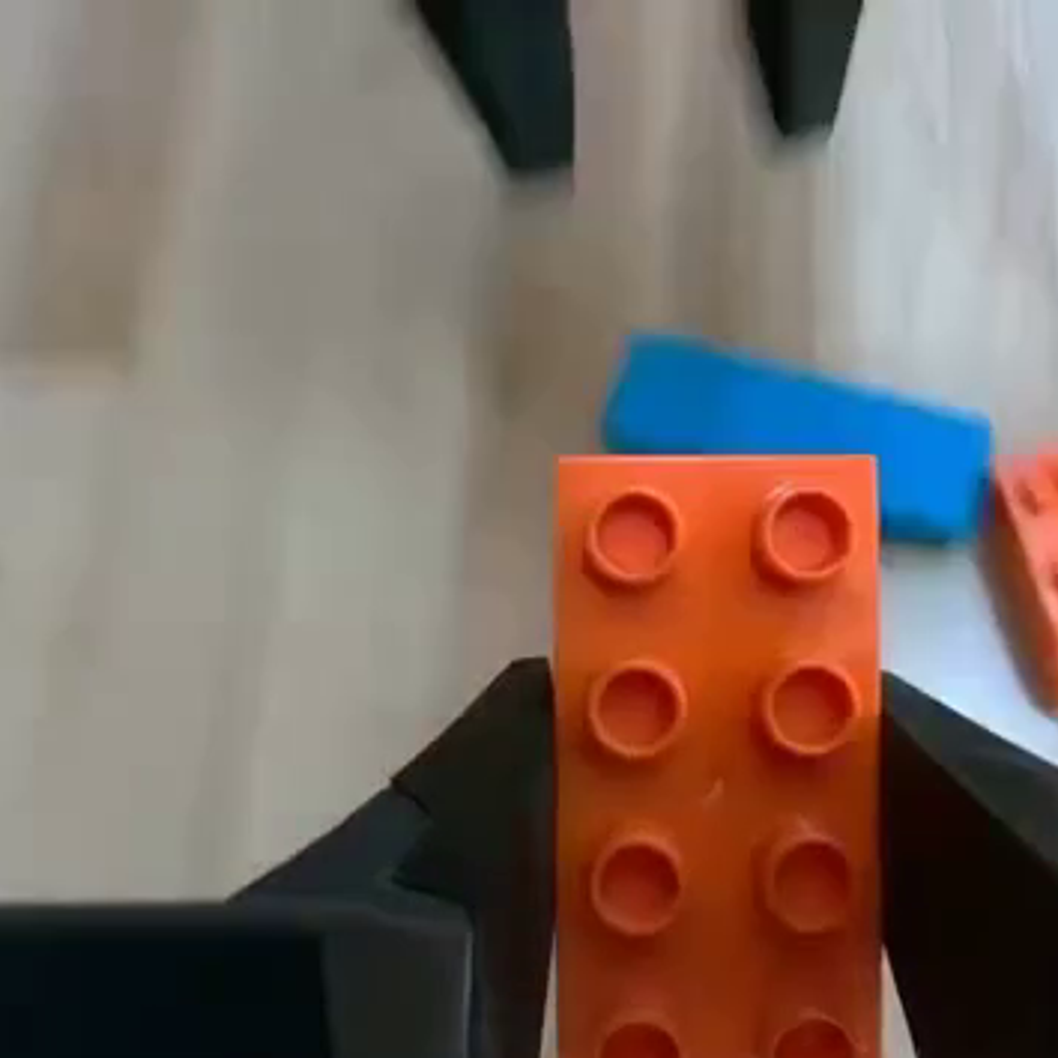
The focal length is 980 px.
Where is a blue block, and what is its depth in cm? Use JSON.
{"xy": [703, 401], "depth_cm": 19.8}
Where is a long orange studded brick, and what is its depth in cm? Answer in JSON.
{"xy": [715, 569], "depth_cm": 9.2}
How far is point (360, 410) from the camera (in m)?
0.225
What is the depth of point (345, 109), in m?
0.248
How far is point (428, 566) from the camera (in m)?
0.212
